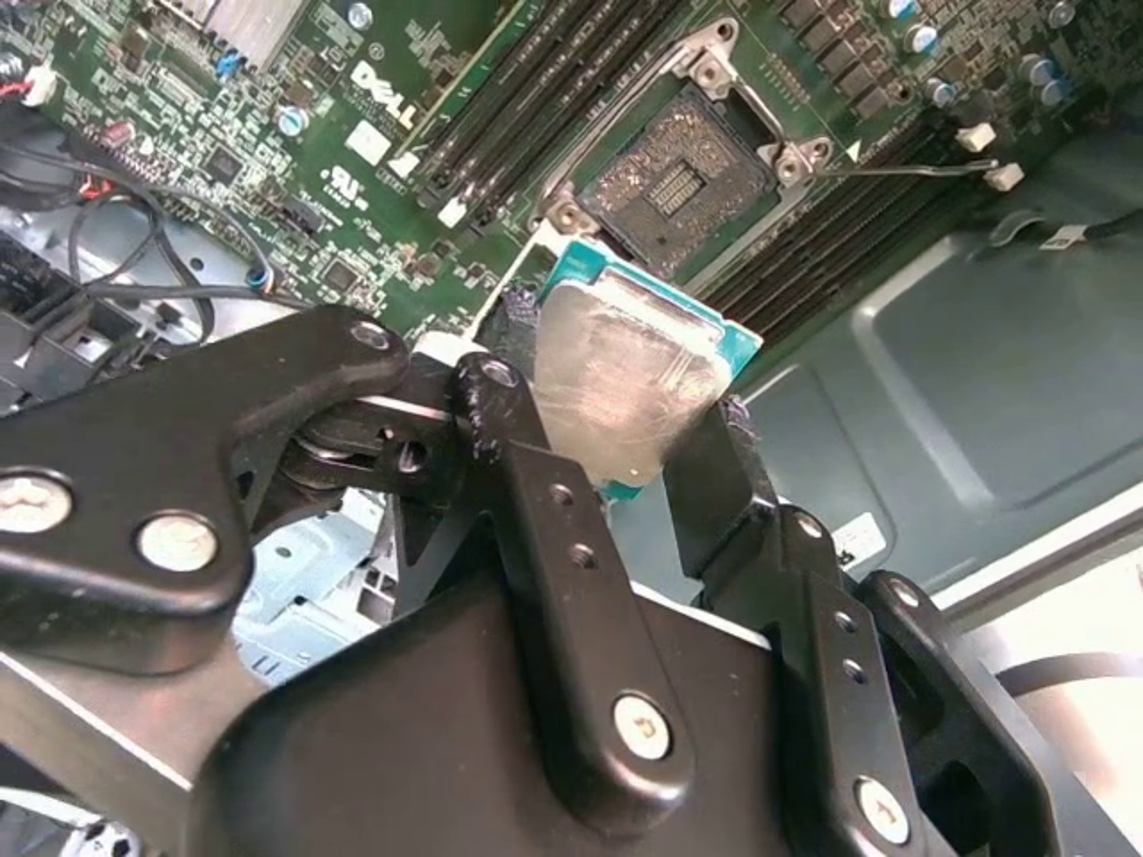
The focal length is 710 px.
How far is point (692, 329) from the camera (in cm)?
14.1
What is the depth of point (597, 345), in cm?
14.1
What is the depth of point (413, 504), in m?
0.11
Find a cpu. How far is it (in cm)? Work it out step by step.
Position in the image: (625, 384)
Endpoints: (538, 301), (690, 423)
Span in pixels = sqrt((690 - 538)^2 + (423 - 301)^2) = 195 px
Real span: about 4.2 cm
Depth = focal length * real span / span in pixels = 710 * 4.2 / 195 = 15.3 cm
